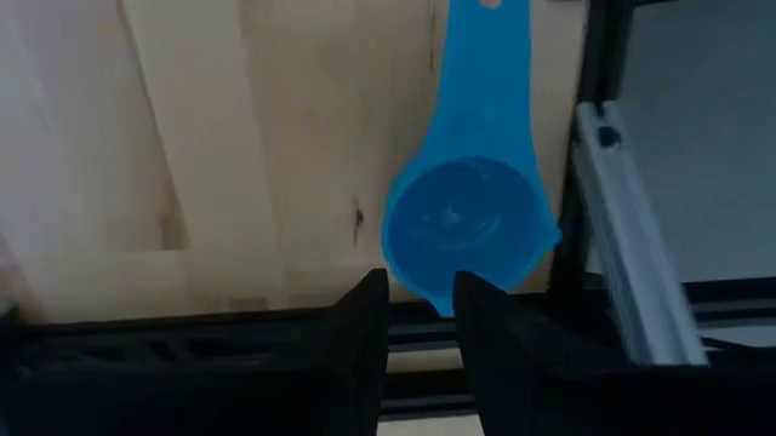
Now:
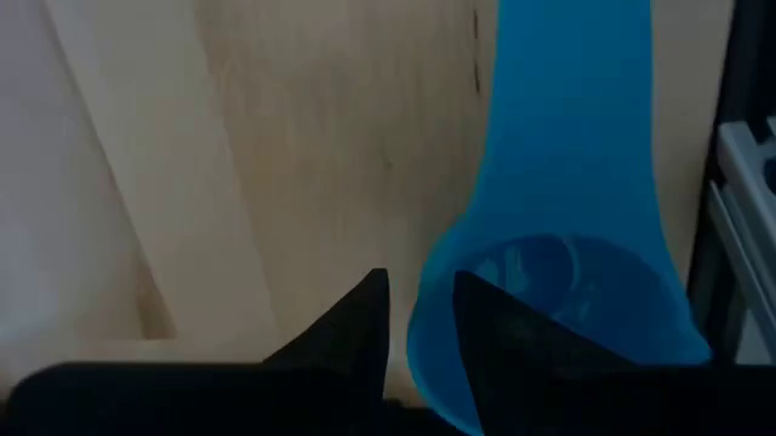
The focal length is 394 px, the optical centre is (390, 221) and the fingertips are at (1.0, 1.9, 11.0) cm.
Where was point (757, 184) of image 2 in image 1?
[594, 142]
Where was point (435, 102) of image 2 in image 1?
[403, 73]
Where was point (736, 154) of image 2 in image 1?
[585, 123]
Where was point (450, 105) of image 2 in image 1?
[412, 76]
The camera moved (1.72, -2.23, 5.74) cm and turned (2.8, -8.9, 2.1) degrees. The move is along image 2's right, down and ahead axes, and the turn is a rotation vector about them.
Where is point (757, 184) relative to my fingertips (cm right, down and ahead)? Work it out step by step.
Same point in image 1: (594, 142)
Lens distortion: small
Corrected for the turn = (594, 142) rotated by (-2.8, 8.9, -2.1) degrees = (673, 146)
Parallax in x = 673 - 757 = -84 px
Pixels from centre = 673 - 390 = 283 px
Depth = (focal length * move right - pixels from centre * move ahead) / parallax = (394 * 1.72 - 283 * 5.74) / (-84) = (677.68 - 1624.42) / (-84) = -946.74 / (-84) = 11.3 cm
Right of the camera: about 10.7 cm
Down from the camera: about -1.1 cm
Offset = (right, down, depth) - fingertips = (10.7, -1.1, 11.3) - (1.0, 1.9, 11.0) = (9.7, -3.0, 0.3) cm
Between the fingers? no
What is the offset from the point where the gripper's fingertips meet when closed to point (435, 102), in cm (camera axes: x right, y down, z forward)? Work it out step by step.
Same point in image 1: (403, 73)
Lens distortion: small
Corrected for the turn = (403, 73) rotated by (-2.8, 8.9, -2.1) degrees = (459, 91)
Parallax in x = 459 - 435 = 24 px
Pixels from centre = 459 - 390 = 69 px
Depth = (focal length * move right - pixels from centre * move ahead) / parallax = (394 * 1.72 - 69 * 5.74) / 24 = (677.68 - 396.06) / 24 = 281.62 / 24 = 11.7 cm
Right of the camera = (x - centre x) * depth / focal length = (435 - 390) * 11.7 / 394 = 1.3 cm
Down from the camera = (y - centre y) * depth / focal length = (102 - 221) * 11.7 / 394 = -3.5 cm
Offset = (right, down, depth) - fingertips = (1.3, -3.5, 11.7) - (1.0, 1.9, 11.0) = (0.3, -5.4, 0.7) cm
Between the fingers? no
